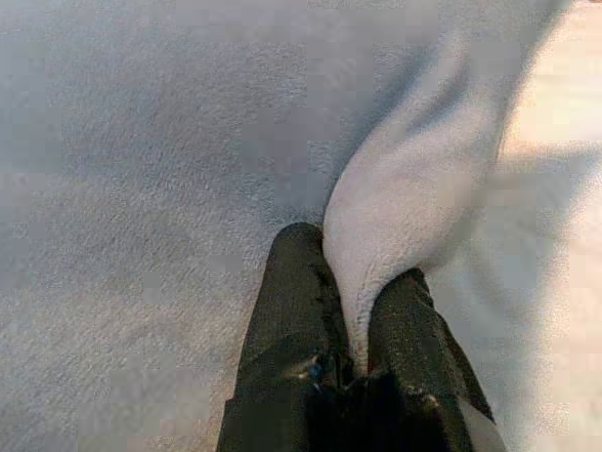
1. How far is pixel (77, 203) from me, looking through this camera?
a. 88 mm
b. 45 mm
a
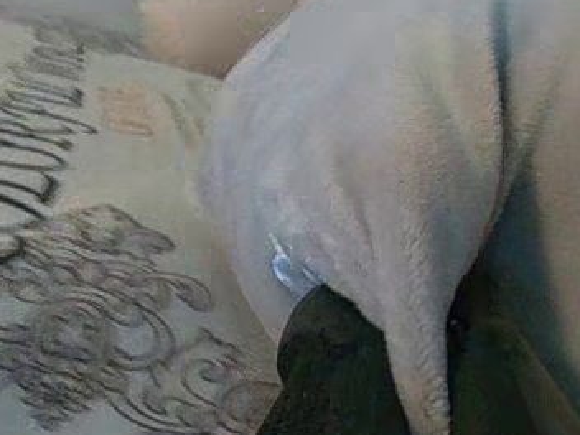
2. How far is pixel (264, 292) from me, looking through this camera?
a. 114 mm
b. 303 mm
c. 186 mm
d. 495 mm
a
